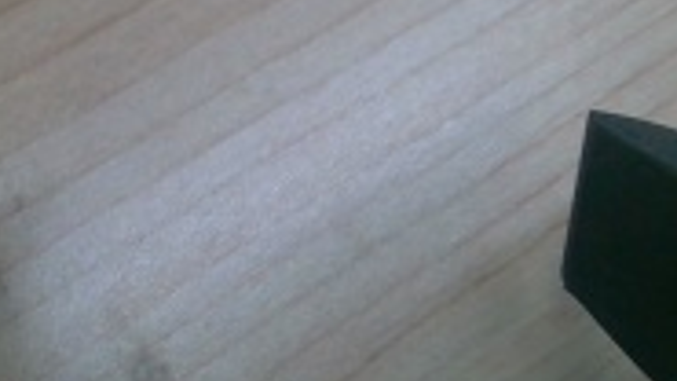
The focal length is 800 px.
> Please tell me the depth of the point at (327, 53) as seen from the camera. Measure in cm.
13.3 centimeters from the camera.
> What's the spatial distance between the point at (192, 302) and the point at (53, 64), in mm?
Best guess: 45 millimeters.
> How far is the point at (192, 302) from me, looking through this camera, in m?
Around 0.117 meters.
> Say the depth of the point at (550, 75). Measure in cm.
Roughly 13.8 centimeters.
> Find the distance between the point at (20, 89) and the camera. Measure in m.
It's 0.121 meters away.
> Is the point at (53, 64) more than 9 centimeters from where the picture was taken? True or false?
true
